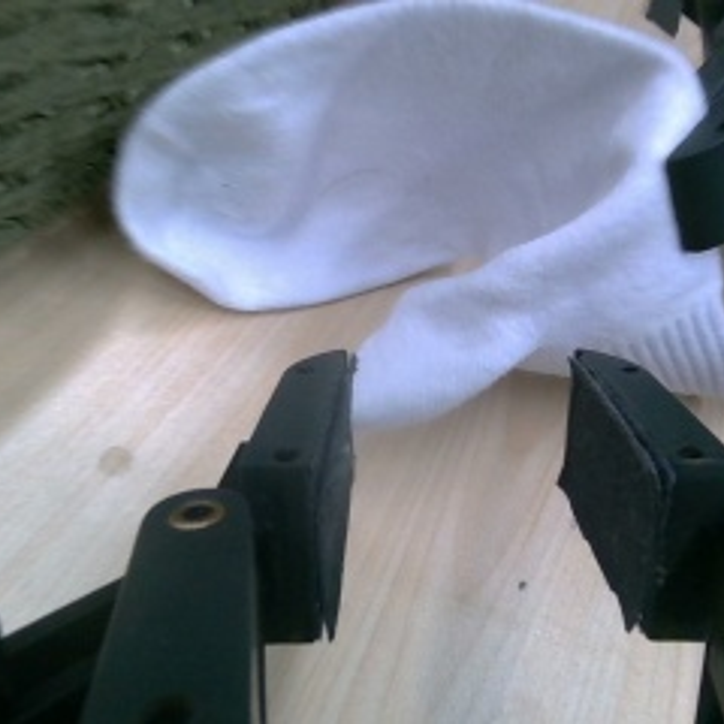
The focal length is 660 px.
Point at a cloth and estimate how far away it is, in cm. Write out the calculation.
Location: (414, 137)
Edge pixels: (123, 232), (668, 193)
Apparent span = √((668 − 123)² + (232 − 193)²) = 546 px
Actual span ≈ 11.5 cm
Depth = focal length × actual span ÷ apparent span = 660 × 11.5 ÷ 546 = 13.9 cm
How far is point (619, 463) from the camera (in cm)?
8.2
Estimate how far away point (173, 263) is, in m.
0.15
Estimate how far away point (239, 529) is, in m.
0.07
